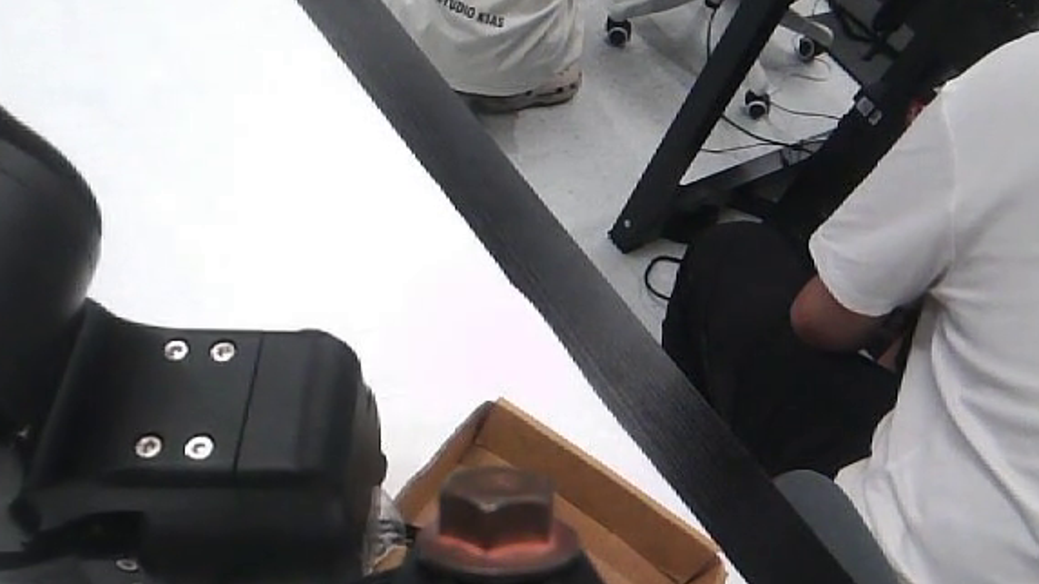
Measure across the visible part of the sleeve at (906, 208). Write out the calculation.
True size ≈ 9.1 cm
Endpoints: (870, 176), (954, 251)
Apparent size = √((954 − 870)² + (251 − 176)²) = 113 px
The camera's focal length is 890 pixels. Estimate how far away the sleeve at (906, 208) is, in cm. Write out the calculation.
Depth = focal length × true size ÷ apparent size = 890 × 9.1 ÷ 113 = 71.7 cm
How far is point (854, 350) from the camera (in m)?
0.837
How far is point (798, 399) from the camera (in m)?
0.863
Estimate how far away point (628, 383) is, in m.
0.591
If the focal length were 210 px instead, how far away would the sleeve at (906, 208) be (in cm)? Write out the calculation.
Depth = focal length × true size ÷ apparent size = 210 × 9.1 ÷ 113 = 16.9 cm
